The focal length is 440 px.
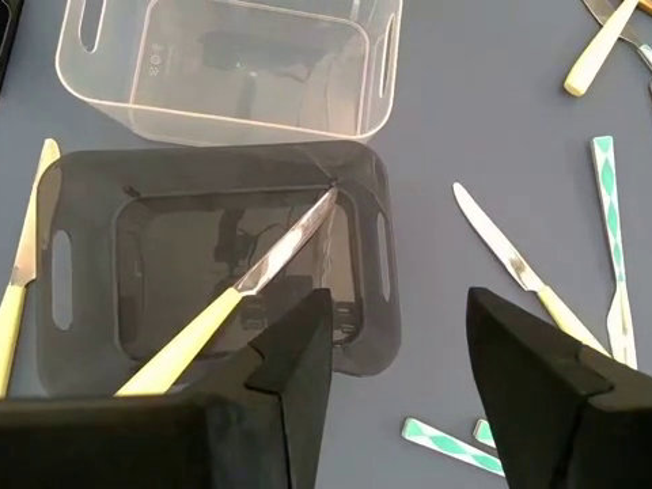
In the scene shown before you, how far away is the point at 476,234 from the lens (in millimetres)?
351

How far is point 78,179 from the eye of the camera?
12.49 inches

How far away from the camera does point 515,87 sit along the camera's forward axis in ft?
1.203

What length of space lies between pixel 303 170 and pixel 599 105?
0.872 ft

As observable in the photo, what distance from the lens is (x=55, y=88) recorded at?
0.342 m

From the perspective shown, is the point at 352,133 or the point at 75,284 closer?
the point at 75,284

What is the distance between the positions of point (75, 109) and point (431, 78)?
27.9cm

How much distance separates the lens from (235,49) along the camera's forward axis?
1.173 feet

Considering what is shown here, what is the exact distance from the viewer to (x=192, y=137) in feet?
1.055

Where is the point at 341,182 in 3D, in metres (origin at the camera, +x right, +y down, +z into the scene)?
(0.012, -0.047, 0.335)

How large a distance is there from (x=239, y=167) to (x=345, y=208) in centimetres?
8.5

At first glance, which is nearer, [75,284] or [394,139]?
[75,284]

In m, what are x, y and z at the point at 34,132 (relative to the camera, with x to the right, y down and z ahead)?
(-0.214, -0.083, 0.337)

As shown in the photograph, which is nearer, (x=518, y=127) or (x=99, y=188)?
(x=99, y=188)

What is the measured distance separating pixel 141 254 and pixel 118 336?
5.9 centimetres

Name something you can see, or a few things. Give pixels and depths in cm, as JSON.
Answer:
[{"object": "black tray", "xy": [83, 294], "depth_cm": 31.8}, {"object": "cream-handled knife", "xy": [227, 306], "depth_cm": 28.5}]

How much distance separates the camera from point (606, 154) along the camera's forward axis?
35.4 cm

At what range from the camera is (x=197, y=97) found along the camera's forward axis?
35.2cm
